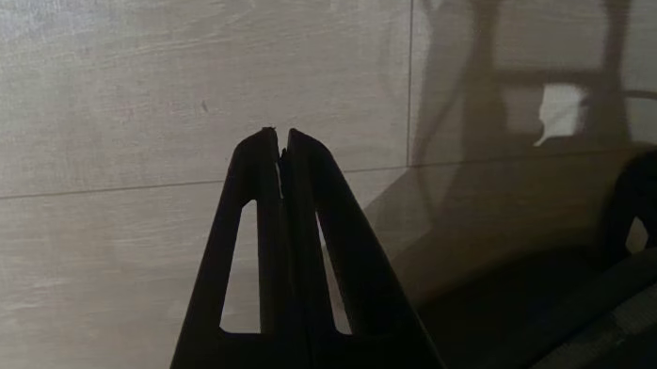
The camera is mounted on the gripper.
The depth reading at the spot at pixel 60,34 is 42.5 cm.
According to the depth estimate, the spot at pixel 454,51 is 47.5 cm from the camera.
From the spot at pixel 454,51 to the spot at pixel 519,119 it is 7.9 cm.
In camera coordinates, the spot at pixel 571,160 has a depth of 52.8 cm.
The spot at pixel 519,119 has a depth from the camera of 50.6 cm.
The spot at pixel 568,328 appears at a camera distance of 35.9 cm.
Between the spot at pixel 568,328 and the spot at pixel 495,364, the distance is 4.5 cm.
